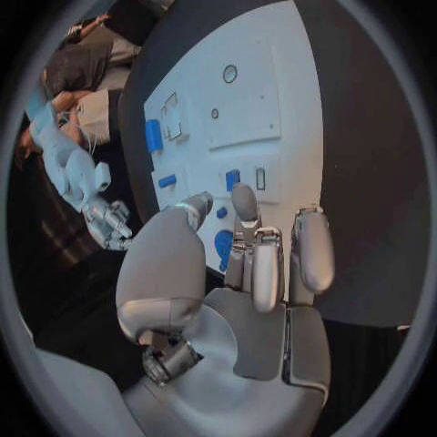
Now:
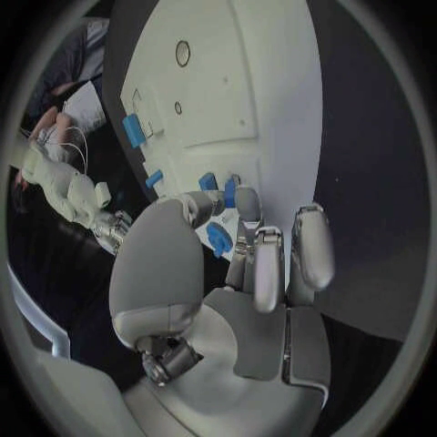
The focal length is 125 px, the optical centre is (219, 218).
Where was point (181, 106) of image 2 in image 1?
[218, 112]
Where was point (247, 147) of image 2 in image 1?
[271, 146]
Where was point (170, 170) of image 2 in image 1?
[185, 174]
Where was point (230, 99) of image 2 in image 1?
[264, 110]
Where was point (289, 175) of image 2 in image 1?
[302, 165]
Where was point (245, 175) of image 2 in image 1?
[268, 171]
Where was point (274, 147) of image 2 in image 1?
[292, 145]
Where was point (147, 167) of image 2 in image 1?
[156, 175]
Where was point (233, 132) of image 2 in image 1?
[263, 133]
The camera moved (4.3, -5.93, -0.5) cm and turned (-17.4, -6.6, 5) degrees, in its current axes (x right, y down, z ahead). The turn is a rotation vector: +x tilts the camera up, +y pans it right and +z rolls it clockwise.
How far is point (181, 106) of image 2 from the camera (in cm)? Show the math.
In image 1: (218, 112)
Lens distortion: too large to triangulate
Estimated depth ≈ 11.2 cm
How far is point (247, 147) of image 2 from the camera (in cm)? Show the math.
In image 1: (271, 146)
Lens distortion: too large to triangulate
Estimated depth ≈ 10.2 cm
